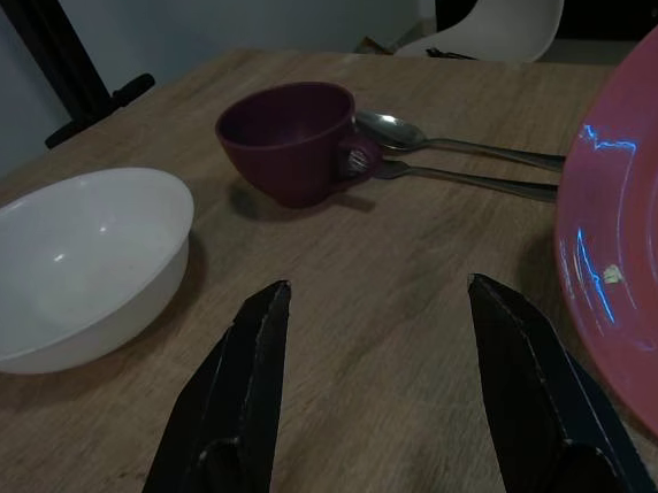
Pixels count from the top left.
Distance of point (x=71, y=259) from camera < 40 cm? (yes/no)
yes
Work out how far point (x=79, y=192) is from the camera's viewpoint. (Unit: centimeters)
Somewhere near 31.5 cm.
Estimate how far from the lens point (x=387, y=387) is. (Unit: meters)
It's about 0.215 m away.
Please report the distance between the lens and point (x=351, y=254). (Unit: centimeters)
I'd estimate 28.7 cm.
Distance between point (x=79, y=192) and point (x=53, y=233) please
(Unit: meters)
The distance is about 0.032 m.
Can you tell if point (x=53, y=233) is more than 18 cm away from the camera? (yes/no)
yes
